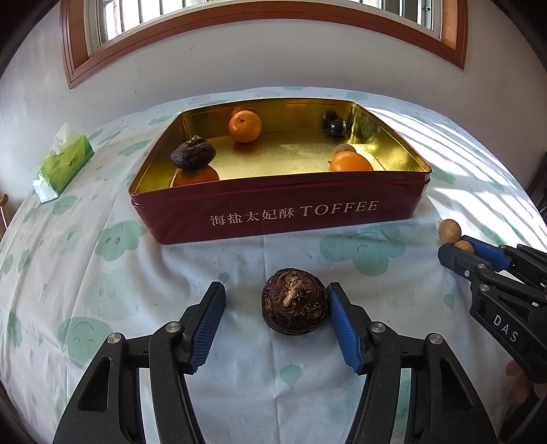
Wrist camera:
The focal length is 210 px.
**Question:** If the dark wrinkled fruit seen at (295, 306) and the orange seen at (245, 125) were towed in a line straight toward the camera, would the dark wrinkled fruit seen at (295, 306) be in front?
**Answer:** yes

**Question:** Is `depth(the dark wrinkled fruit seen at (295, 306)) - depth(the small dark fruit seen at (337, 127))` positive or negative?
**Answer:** negative

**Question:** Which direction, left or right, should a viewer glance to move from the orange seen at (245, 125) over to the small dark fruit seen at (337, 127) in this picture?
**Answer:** right

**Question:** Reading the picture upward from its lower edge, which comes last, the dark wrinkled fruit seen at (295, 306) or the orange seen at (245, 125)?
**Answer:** the orange

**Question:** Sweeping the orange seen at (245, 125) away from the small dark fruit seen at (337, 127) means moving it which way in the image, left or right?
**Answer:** left

